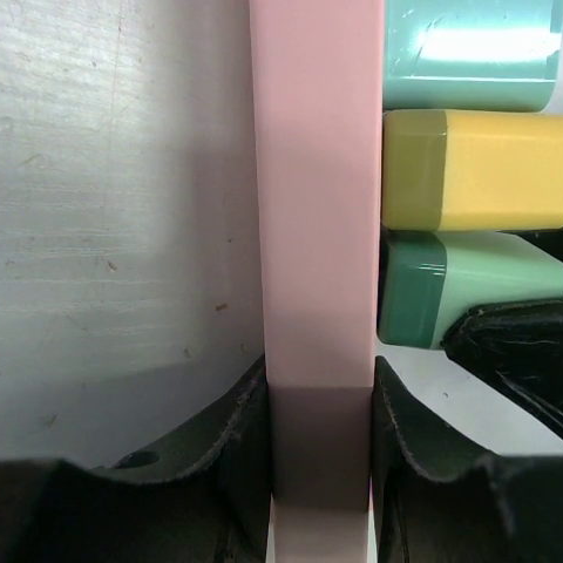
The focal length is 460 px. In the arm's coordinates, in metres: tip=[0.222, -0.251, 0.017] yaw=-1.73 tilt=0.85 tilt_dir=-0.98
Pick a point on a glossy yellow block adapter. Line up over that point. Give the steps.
Glossy yellow block adapter: at (462, 170)
Spot straight below the gripper: (300, 346)
Offset right in the picture ≈ 0.004 m
Offset up in the picture ≈ 0.062 m
Picture right, in the arm's axes = (cos(yaw), sin(yaw)) = (cos(-1.73), sin(-1.73)) = (-0.159, -0.987)
Picture up, in the arm's axes = (-sin(yaw), cos(yaw)) = (0.987, -0.159)
Move = offset right × picture right + offset up × picture up = 0.004 × (-0.159, -0.987) + 0.062 × (0.987, -0.159) = (0.061, -0.014) m
New position = tip + move = (0.222, -0.251) + (0.061, -0.014) = (0.283, -0.265) m
Length of the move = √(0.061² + (-0.014)²) = 0.063 m
Lined up before moving (within 0.02 m)? 0.063 ≥ 0.02, so no
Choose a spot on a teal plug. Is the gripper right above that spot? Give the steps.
Teal plug: at (456, 53)
Spot straight below the gripper: (300, 346)
Offset right in the picture ≈ 0.007 m
Offset up in the picture ≈ 0.086 m
Picture right, in the arm's axes = (cos(yaw), sin(yaw)) = (cos(-1.73), sin(-1.73)) = (-0.159, -0.987)
Picture up, in the arm's axes = (-sin(yaw), cos(yaw)) = (0.987, -0.159)
Move = offset right × picture right + offset up × picture up = 0.007 × (-0.159, -0.987) + 0.086 × (0.987, -0.159) = (0.084, -0.021) m
New position = tip + move = (0.222, -0.251) + (0.084, -0.021) = (0.306, -0.272) m
Length of the move = √(0.084² + (-0.021)²) = 0.087 m
Lined up (within 0.02 m)? 0.087 ≥ 0.02, so no
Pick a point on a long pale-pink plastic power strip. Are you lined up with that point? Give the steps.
Long pale-pink plastic power strip: at (316, 47)
Spot straight below the gripper: (300, 346)
Offset right in the picture ≈ -0.022 m (measured in the arm's xy plane; from this camera angle, the point appears right of the landing spot)
Offset up in the picture ≈ 0.086 m
Picture right, in the arm's axes = (cos(yaw), sin(yaw)) = (cos(-1.73), sin(-1.73)) = (-0.159, -0.987)
Picture up, in the arm's axes = (-sin(yaw), cos(yaw)) = (0.987, -0.159)
Move = offset right × picture right + offset up × picture up = -0.022 × (-0.159, -0.987) + 0.086 × (0.987, -0.159) = (0.088, 0.008) m
New position = tip + move = (0.222, -0.251) + (0.088, 0.008) = (0.310, -0.243) m
Length of the move = √(0.088² + 0.008²) = 0.088 m
Lined up (within 0.02 m)? 0.088 ≥ 0.02, so no
